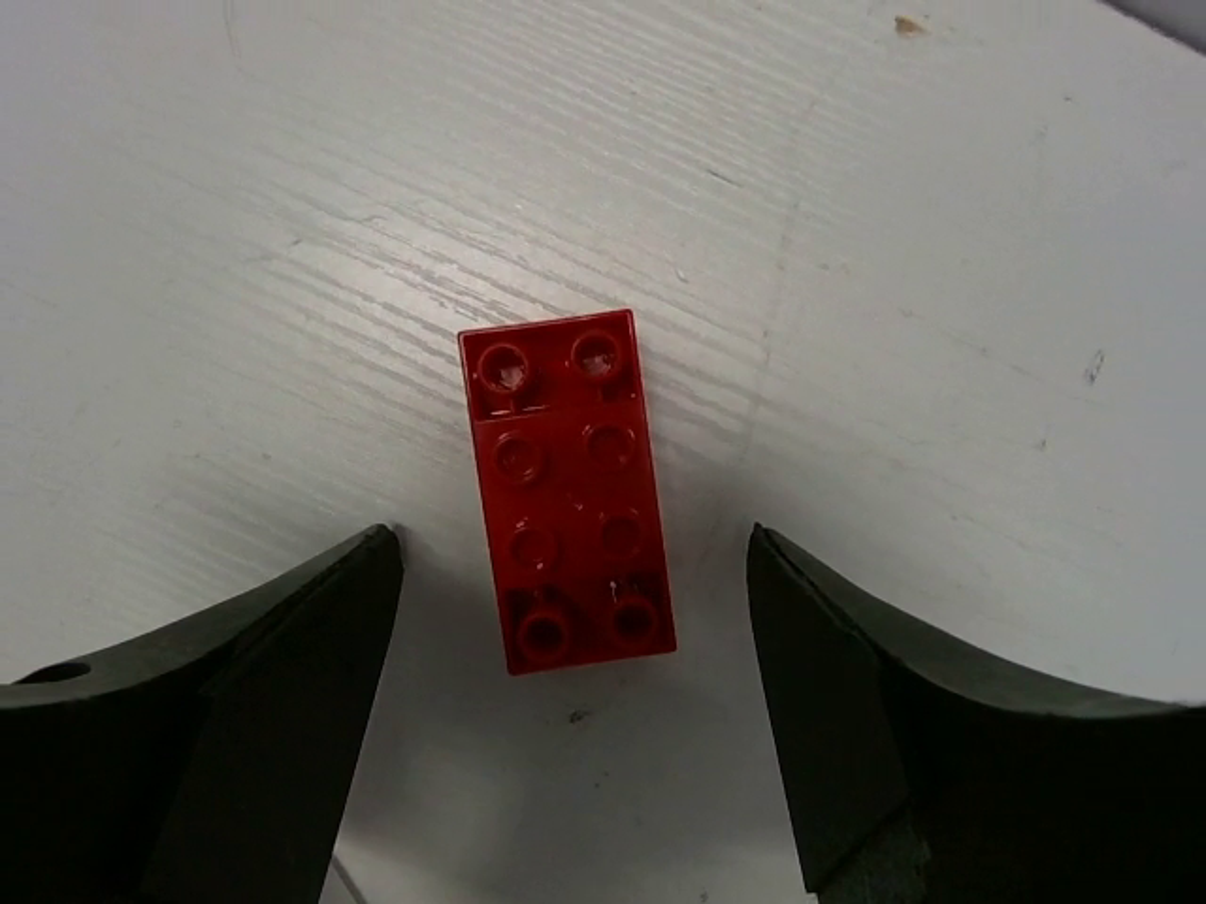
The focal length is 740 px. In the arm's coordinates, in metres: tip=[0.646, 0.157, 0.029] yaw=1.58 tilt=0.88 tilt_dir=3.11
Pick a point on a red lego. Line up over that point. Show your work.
Red lego: at (558, 424)
Spot straight below the gripper: (572, 545)
Gap right in the image ≈ -0.002 m
Gap up in the image ≈ 0.023 m
Image right, in the arm's axes = (cos(yaw), sin(yaw)) = (cos(1.58), sin(1.58)) = (-0.009, 1.000)
Image up, in the arm's axes = (-sin(yaw), cos(yaw)) = (-1.000, -0.009)
Move = gap right × image right + gap up × image up = -0.002 × (-0.009, 1.000) + 0.023 × (-1.000, -0.009) = (-0.023, -0.002) m
New position = tip + move = (0.646, 0.157) + (-0.023, -0.002) = (0.623, 0.155) m
Length of the move = √((-0.023)² + (-0.002)²) = 0.023 m
Lined up already (within 0.02 m)? 0.023 ≥ 0.02, so no
